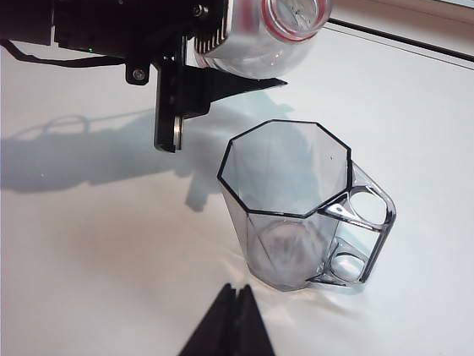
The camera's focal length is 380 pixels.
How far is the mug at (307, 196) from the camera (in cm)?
26.8
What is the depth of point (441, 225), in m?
0.307
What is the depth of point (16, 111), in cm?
43.6
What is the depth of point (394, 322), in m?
0.256
